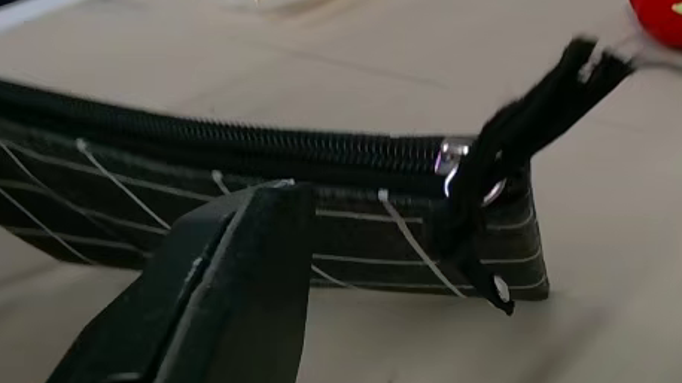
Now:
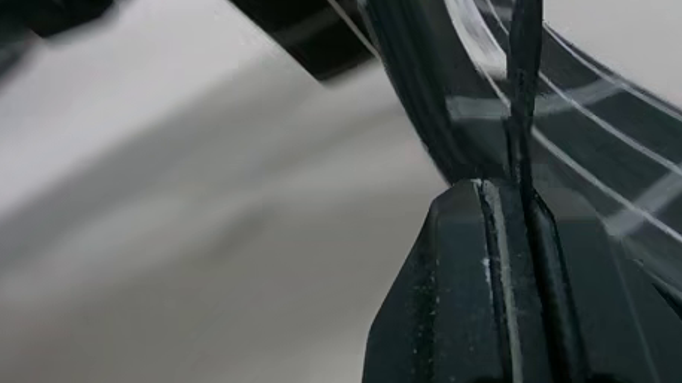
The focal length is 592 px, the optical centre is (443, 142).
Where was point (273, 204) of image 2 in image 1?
[48, 292]
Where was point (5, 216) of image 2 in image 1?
out of view
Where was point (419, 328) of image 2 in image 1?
on the gripper
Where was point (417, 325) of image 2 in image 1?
on the gripper
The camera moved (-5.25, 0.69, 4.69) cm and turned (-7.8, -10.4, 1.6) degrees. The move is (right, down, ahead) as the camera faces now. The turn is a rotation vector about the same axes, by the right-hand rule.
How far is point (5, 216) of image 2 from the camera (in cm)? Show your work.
Same point in image 1: out of view, so can't triangulate
Depth ~ 31.7 cm
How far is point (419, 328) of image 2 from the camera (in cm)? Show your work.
Same point in image 1: it moves with the camera, so can't triangulate
Depth ~ 6.2 cm
